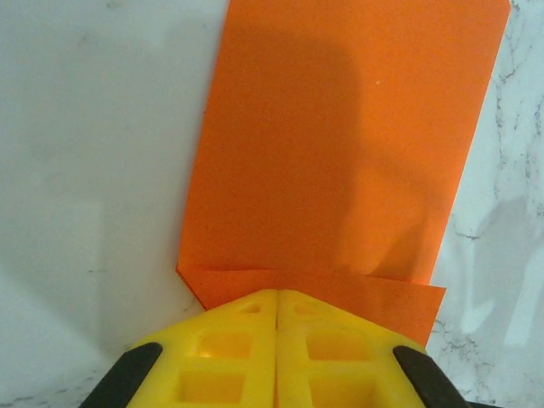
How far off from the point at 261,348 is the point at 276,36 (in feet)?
0.21

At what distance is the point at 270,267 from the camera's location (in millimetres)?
89

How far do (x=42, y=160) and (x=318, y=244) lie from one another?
66 mm

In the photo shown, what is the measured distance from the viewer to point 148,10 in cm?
6.2

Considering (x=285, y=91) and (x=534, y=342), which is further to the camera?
(x=534, y=342)

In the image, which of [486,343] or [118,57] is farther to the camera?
[486,343]

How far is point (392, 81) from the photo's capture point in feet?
0.32

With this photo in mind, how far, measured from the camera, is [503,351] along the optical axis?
19.2cm

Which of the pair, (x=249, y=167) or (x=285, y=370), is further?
(x=249, y=167)

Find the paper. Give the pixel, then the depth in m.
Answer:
(347,138), 0.094 m

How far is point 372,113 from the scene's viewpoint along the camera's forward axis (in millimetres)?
97

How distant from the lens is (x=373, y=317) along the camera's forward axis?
0.12 metres

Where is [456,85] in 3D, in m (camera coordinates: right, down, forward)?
(0.061, -0.039, 0.115)

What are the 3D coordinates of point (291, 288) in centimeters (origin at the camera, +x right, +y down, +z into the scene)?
(0.5, 2.2, 9.4)

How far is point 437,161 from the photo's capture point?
118 millimetres

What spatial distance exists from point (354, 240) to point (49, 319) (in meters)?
0.08

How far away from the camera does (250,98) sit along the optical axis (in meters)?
0.08
